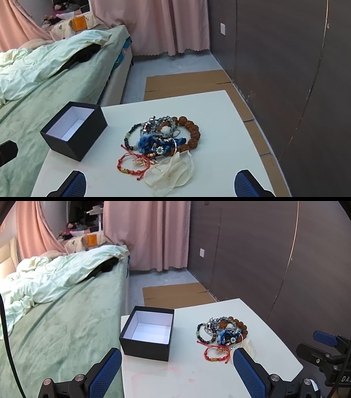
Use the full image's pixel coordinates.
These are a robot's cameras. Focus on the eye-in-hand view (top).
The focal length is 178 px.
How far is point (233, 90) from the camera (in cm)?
116.2
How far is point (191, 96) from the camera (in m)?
0.427
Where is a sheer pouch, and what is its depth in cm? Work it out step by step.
Location: (171, 176)
Edge pixels: (148, 186), (192, 160)
Size in the image = √((192 - 148)² + (186 - 160)²) = 51 px
Physical size ≈ 8.2 cm
Depth = focal length × physical size / size in the image = 178 × 8.2 / 51 = 28.6 cm
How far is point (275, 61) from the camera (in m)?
0.631
